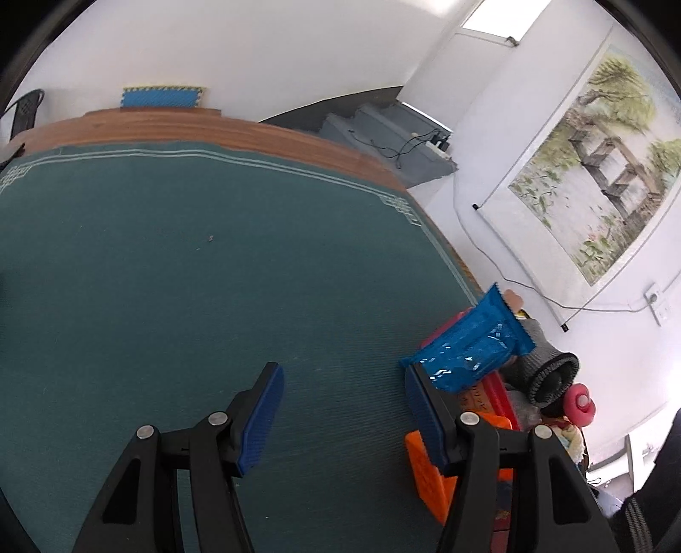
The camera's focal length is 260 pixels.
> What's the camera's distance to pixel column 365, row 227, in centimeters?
The camera is 32 cm from pixel column 365, row 227.
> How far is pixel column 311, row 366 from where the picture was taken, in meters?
Roughly 0.17 m from the viewpoint.
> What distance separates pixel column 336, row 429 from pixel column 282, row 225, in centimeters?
Straight line: 19 cm.
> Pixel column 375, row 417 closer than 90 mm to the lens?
No.
